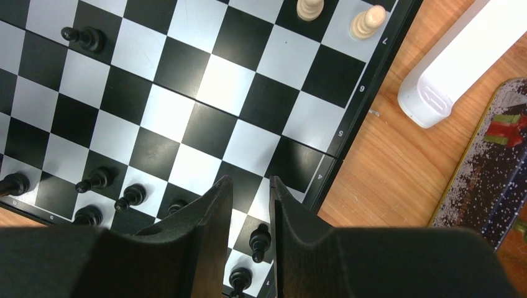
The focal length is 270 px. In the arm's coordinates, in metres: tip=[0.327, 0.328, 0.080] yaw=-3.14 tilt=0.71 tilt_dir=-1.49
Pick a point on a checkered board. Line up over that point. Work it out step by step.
Checkered board: at (225, 88)
Where the gripper would land: (256, 166)
Error right in the image: about -0.020 m
Error up in the image: about 0.053 m
Image right, in the arm's axes = (cos(yaw), sin(yaw)) = (cos(-3.14), sin(-3.14)) = (-1.000, -0.002)
Image up, in the arm's axes = (-sin(yaw), cos(yaw)) = (0.002, -1.000)
Move = error right * image right + error up * image up = -0.020 * (-1.000, -0.002) + 0.053 * (0.002, -1.000) = (0.020, -0.053) m
Goal = tip + move = (0.327, 0.328) + (0.020, -0.053) = (0.347, 0.275) m
Length of the move = sqrt(0.020^2 + (-0.053)^2) = 0.057 m
Lined up to begin with (within 0.02 m)? 0.057 >= 0.02, so no
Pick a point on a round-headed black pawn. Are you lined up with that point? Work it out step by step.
Round-headed black pawn: at (240, 277)
Where the gripper would land: (256, 166)
Error right in the image: about -0.012 m
Error up in the image: about -0.086 m
Image right, in the arm's axes = (cos(yaw), sin(yaw)) = (cos(-3.14), sin(-3.14)) = (-1.000, -0.002)
Image up, in the arm's axes = (-sin(yaw), cos(yaw)) = (0.002, -1.000)
Move = error right * image right + error up * image up = -0.012 * (-1.000, -0.002) + (-0.086) * (0.002, -1.000) = (0.012, 0.086) m
Goal = tip + move = (0.327, 0.328) + (0.012, 0.086) = (0.339, 0.414) m
Length of the move = sqrt(0.012^2 + 0.086^2) = 0.087 m
Lined up (within 0.02 m)? 0.087 >= 0.02, so no
